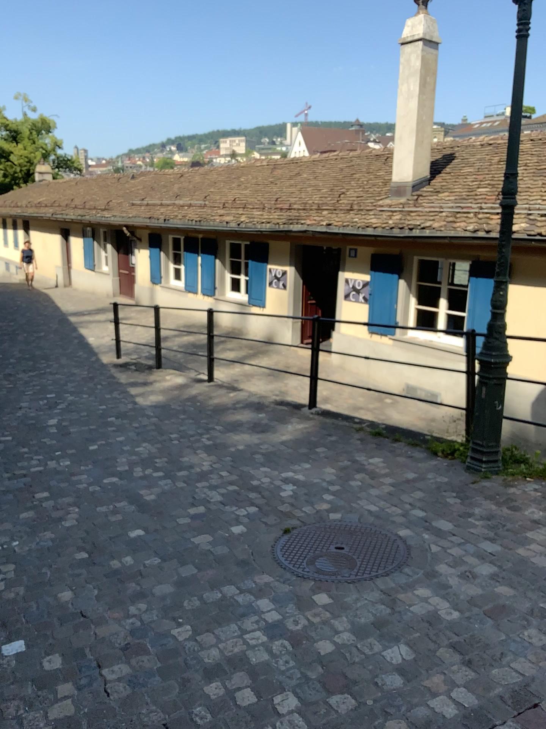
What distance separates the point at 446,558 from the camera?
3.13 m

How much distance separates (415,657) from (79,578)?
1.70m

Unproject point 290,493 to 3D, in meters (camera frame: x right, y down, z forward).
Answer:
(0.11, 0.89, 4.19)

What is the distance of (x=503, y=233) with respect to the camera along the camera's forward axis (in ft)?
13.3

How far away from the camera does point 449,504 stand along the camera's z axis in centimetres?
383

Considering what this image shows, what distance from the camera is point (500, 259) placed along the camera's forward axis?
4.12 metres

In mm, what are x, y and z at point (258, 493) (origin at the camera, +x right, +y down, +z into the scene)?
(-106, 896, 4207)

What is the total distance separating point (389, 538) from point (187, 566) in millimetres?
1115

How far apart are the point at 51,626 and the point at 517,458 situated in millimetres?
3435

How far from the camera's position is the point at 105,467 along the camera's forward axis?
4797mm

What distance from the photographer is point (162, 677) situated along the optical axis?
232 cm

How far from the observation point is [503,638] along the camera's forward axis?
2457mm

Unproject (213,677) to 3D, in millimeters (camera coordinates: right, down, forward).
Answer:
(-230, 1189, 2305)

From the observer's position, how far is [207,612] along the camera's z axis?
2.73 meters

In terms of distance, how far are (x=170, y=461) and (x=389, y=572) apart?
2392 mm

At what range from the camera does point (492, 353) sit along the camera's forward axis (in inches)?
169

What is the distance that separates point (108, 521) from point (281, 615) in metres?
1.54

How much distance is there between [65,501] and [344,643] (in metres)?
2.39
